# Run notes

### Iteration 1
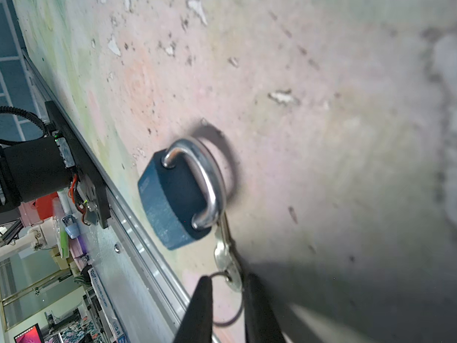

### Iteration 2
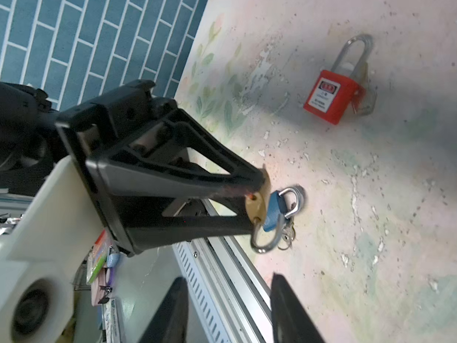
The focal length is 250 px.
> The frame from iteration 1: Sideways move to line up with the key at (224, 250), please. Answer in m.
Right by 0.001 m
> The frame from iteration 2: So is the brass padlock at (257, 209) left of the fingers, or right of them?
Right
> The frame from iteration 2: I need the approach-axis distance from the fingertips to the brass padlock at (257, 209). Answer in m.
0.039 m
